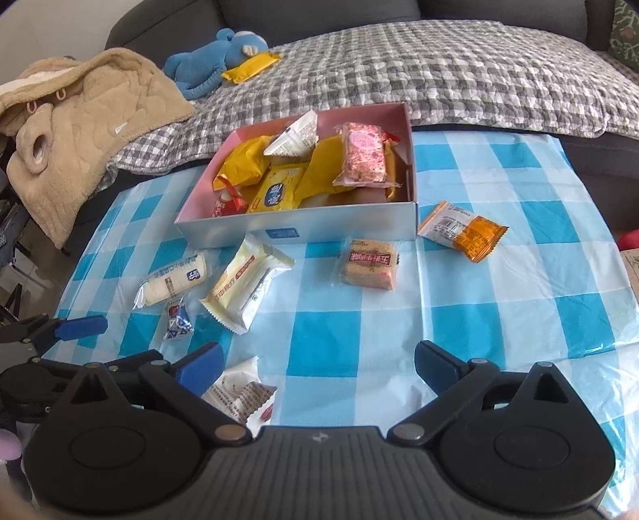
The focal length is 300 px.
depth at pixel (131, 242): 15.8 inches.
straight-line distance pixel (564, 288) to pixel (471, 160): 7.3 inches.
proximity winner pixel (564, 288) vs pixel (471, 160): Pixel (564, 288).
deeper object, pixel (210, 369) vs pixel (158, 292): Pixel (158, 292).
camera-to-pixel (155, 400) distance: 2.7 inches.
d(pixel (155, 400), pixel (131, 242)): 16.4 inches.
